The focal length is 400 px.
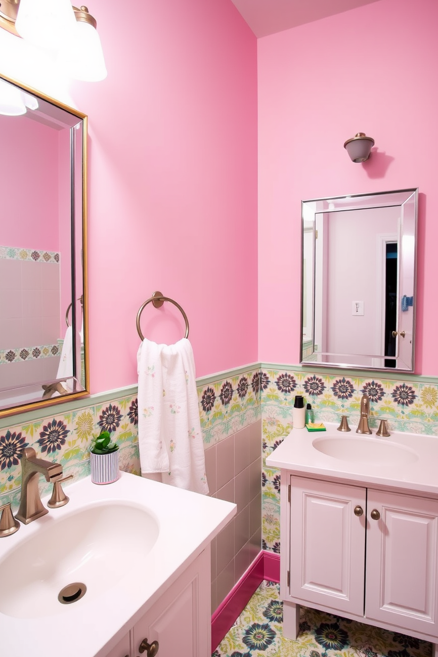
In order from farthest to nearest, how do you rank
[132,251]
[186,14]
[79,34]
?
1. [186,14]
2. [132,251]
3. [79,34]

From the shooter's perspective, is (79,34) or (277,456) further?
(277,456)

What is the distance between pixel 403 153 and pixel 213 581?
1.98 metres

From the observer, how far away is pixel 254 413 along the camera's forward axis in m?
2.02

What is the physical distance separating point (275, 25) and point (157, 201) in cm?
127

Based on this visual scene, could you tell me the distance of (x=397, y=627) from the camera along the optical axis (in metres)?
1.44

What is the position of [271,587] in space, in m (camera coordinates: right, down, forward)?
(0.27, 1.32, 1.99)

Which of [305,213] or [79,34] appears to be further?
[305,213]

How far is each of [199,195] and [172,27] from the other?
0.57m

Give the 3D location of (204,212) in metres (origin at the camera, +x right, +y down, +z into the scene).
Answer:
(-0.06, -0.47, 1.65)

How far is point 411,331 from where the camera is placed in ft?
5.67

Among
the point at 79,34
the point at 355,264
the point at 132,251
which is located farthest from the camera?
the point at 355,264

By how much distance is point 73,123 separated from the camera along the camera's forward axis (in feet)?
3.53

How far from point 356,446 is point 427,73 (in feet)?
5.30

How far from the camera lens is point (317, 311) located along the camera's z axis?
1936mm

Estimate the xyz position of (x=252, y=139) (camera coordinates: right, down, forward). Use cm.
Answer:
(17, -94, 204)

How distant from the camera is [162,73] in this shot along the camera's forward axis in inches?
55.7

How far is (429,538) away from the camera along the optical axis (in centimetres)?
138

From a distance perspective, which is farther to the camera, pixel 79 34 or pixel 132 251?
pixel 132 251

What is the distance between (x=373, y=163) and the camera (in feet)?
5.93

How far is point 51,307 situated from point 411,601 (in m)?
1.58

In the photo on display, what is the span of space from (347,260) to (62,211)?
4.20 feet

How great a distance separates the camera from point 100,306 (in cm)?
117
